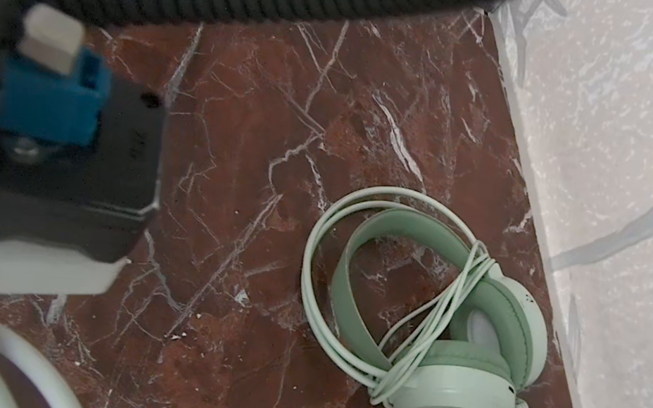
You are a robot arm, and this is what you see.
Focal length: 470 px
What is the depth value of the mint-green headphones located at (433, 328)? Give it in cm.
35.4 centimetres
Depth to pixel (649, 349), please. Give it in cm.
44.3 centimetres
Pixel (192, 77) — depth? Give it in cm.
44.3 centimetres
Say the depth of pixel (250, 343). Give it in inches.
14.9 inches
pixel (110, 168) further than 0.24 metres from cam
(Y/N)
N
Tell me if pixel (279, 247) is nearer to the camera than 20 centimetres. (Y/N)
N
